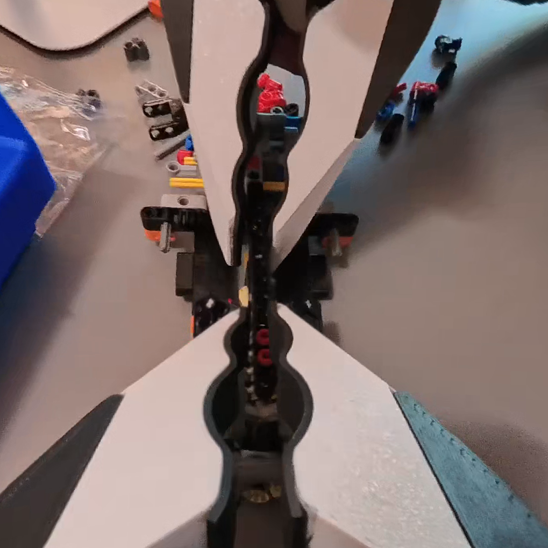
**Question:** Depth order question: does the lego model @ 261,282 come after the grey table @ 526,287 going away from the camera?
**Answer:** Nope

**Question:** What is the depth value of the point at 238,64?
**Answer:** Around 16.8 cm.

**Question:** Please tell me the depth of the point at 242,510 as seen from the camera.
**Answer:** Estimated at 15.6 cm.

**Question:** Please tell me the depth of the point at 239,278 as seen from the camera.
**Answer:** About 20.4 cm from the camera.

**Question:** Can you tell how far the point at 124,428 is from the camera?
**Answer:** Depth: 8.0 cm.

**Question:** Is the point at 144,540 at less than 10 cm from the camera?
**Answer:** Yep

